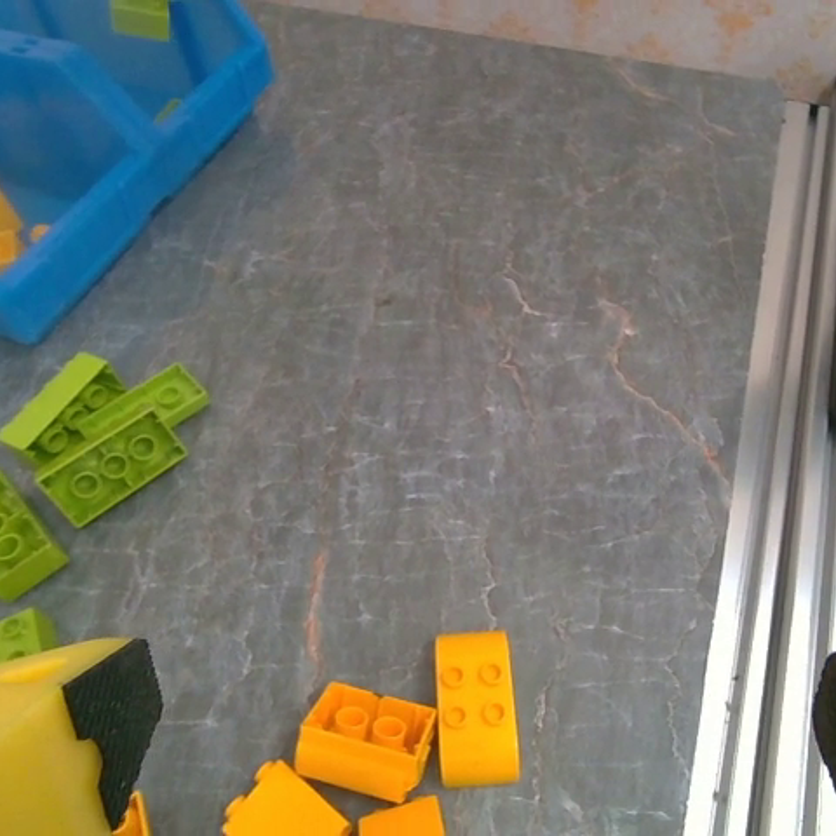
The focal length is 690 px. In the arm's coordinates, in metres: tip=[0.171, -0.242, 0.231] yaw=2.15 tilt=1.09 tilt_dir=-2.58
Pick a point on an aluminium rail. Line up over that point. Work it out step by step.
Aluminium rail: pixel (784, 436)
Spot straight below the gripper: below the picture
Error right in the picture ≈ 0.172 m
Error up in the picture ≈ 0.195 m
Picture right, in the arm's axes = (cos(yaw), sin(yaw)) = (cos(2.15), sin(2.15)) = (-0.547, 0.837)
Picture up, in the arm's axes = (-sin(yaw), cos(yaw)) = (-0.837, -0.547)
Move = error right * picture right + error up * picture up = 0.172 * (-0.547, 0.837) + 0.195 * (-0.837, -0.547) = (-0.257, 0.037) m
Target = tip + move = (0.171, -0.242) + (-0.257, 0.037) = (-0.086, -0.205) m
Length of the move = sqrt((-0.257)^2 + 0.037^2) = 0.260 m
Lined up already (within 0.02 m)? 0.260 >= 0.02, so no
